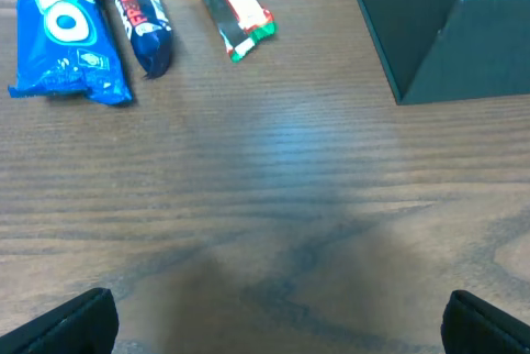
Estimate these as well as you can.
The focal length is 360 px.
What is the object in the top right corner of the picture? A dark green box or tray
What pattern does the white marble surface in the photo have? The surface isn't white marble; it is brown with a wood grain pattern.
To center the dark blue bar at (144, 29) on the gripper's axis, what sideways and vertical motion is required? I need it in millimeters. 78 mm left; 61 mm up
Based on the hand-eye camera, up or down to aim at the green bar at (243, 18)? up
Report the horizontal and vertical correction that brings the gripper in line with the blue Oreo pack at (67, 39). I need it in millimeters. 117 mm left; 57 mm up
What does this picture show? Three wrapped snacks and a dark green box sit along the far side of a brown wood-grain surface, with two black gripper fingers at the bottom edge.
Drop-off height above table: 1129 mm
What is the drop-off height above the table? 1129 mm
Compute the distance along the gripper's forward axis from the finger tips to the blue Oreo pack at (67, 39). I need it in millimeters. approx. 142 mm
